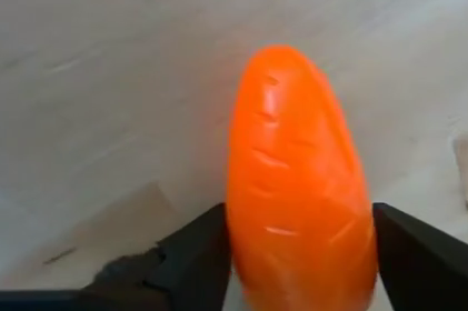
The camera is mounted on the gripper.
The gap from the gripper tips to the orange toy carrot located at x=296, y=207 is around 1.1 inches.
